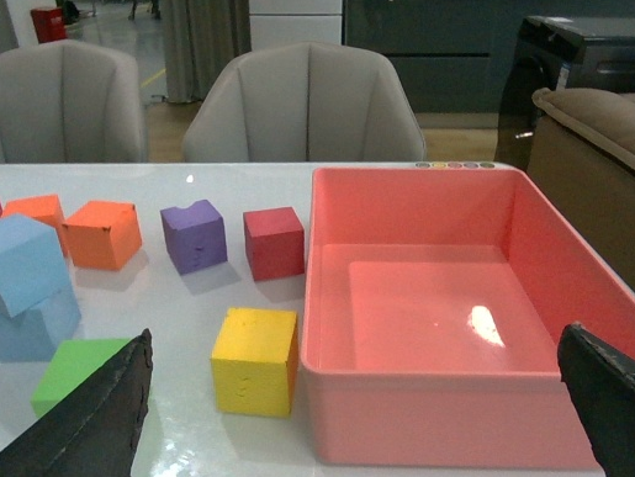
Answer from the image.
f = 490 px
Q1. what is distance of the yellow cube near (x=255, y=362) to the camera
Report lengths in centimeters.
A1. 37.0 centimeters

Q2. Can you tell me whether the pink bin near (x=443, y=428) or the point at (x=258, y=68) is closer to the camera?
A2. the pink bin near (x=443, y=428)

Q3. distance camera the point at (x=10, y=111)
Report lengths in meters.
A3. 1.049 meters

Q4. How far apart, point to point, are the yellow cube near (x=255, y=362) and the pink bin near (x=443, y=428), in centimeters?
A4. 14.0 centimeters

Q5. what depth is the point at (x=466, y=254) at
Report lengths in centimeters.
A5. 61.1 centimeters

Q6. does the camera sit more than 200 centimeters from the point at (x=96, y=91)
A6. no

